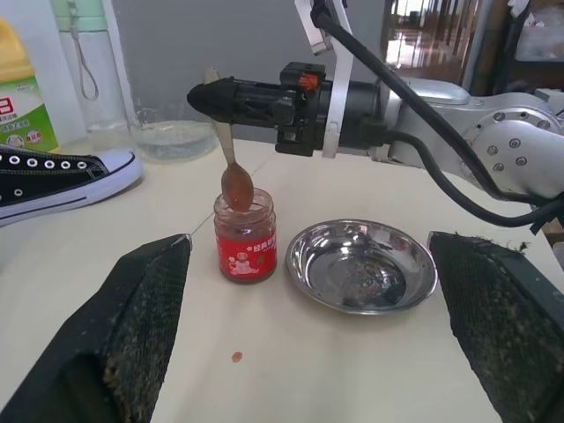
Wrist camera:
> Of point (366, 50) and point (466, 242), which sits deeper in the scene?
point (366, 50)
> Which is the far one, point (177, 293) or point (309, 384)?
point (309, 384)
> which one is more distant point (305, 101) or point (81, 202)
point (81, 202)
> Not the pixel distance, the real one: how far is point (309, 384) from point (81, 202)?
approximately 0.391 m
